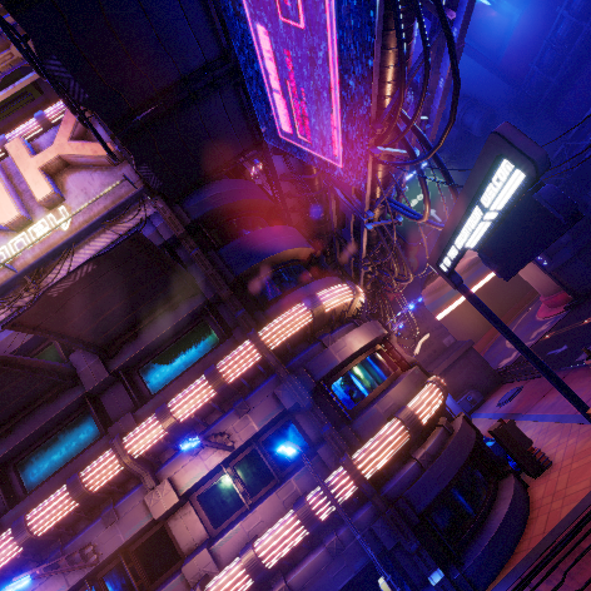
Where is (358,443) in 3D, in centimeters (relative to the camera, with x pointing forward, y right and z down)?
(1247, 194, 443)

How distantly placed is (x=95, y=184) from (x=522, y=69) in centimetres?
3856

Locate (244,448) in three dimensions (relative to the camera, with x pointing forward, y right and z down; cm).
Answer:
(1345, -161, 487)

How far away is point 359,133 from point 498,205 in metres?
5.43

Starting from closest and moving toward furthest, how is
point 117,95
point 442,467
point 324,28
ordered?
point 324,28
point 117,95
point 442,467

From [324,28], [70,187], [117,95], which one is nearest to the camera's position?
[324,28]

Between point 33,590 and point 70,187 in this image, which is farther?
point 70,187

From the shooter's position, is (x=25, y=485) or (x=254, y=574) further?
(x=25, y=485)

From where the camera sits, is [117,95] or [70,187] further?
[70,187]

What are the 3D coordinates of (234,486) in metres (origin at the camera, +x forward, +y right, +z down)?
(12.94, -1.84, 5.80)

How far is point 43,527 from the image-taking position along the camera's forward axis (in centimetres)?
1257

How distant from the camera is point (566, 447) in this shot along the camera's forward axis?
14439mm

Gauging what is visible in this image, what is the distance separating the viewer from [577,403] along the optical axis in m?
8.88

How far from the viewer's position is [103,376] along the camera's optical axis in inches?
558

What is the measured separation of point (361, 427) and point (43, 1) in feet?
43.8

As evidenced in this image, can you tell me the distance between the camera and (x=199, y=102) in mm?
12394

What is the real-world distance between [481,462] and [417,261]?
946 inches

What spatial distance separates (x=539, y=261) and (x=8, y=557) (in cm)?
4350

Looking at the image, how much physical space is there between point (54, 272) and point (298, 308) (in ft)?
31.0

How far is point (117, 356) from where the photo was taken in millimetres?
14452

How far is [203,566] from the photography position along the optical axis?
12236 mm

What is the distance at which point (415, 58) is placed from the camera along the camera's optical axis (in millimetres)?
11019

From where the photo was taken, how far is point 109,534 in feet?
42.5
